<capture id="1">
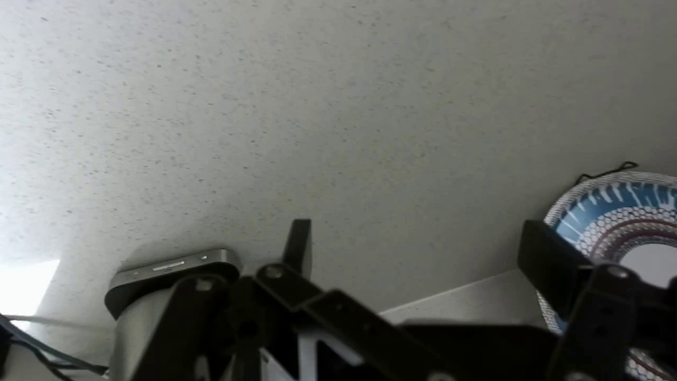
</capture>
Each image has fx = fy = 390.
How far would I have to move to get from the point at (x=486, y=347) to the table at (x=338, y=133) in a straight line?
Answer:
Roughly 430 mm
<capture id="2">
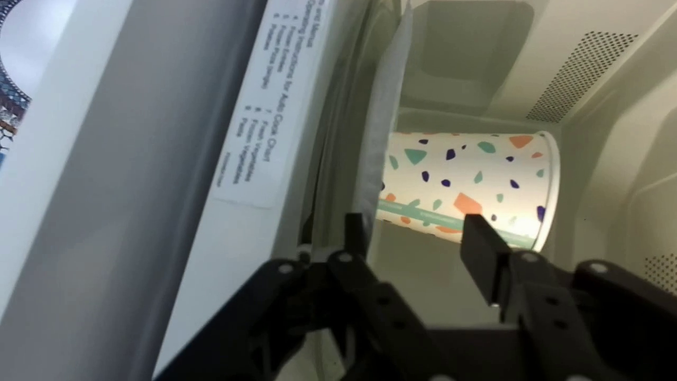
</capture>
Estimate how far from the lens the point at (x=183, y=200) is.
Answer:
Roughly 162 mm
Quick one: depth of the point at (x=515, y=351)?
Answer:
Roughly 87 mm
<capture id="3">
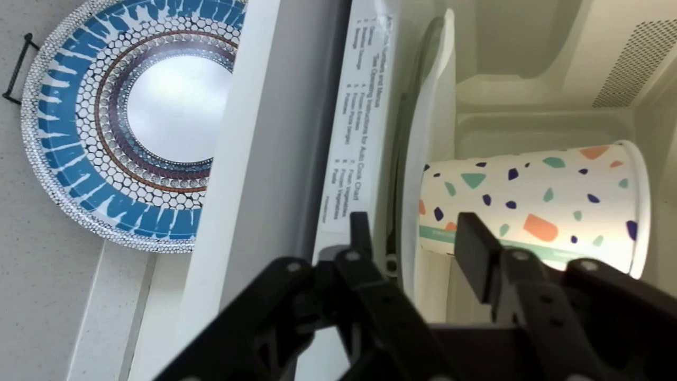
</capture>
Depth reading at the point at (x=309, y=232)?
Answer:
Roughly 226 mm
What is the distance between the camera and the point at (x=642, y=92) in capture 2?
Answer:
Roughly 296 mm
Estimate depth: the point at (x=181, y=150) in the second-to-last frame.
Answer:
Roughly 155 mm
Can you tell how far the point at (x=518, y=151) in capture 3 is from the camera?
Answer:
Roughly 460 mm
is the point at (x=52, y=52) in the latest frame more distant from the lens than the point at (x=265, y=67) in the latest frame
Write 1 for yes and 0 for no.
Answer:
1
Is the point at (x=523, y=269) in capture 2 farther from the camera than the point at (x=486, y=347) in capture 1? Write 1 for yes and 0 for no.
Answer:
1
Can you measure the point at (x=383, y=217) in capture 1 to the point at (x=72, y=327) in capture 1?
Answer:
Roughly 477 mm
